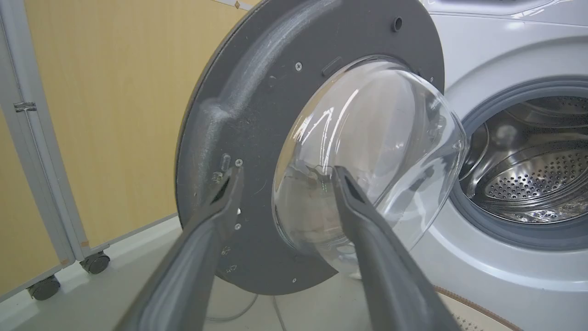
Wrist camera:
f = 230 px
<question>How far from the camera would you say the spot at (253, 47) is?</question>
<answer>7.9 inches</answer>
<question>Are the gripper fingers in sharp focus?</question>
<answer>No, the gripper fingers look blurry compared with the things behind them.</answer>
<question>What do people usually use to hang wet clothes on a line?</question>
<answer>Clothes pegs</answer>
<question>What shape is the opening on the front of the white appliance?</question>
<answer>The opening is round.</answer>
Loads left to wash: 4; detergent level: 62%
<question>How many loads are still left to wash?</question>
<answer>There are 4 loads left to wash.</answer>
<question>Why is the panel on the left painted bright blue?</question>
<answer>The panel on the left isn't blue; it is a pale yellow-tan colour.</answer>
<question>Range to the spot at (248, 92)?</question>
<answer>7.7 inches</answer>
